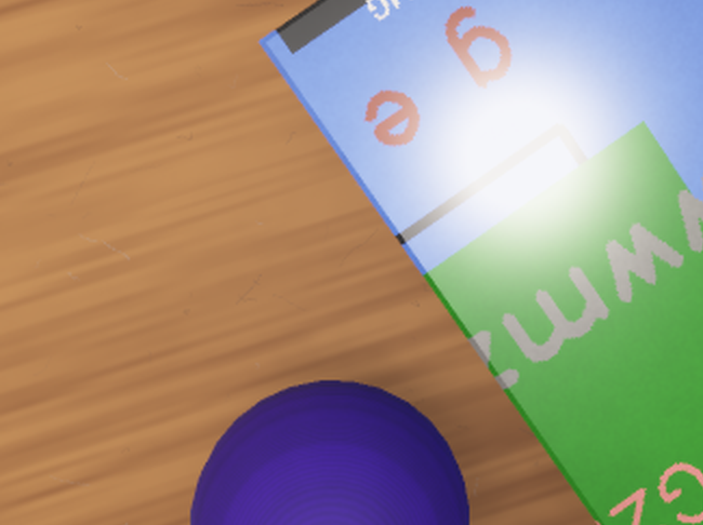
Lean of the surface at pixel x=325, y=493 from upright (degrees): 64
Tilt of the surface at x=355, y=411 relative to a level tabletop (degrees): 66
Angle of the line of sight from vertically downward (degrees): 5
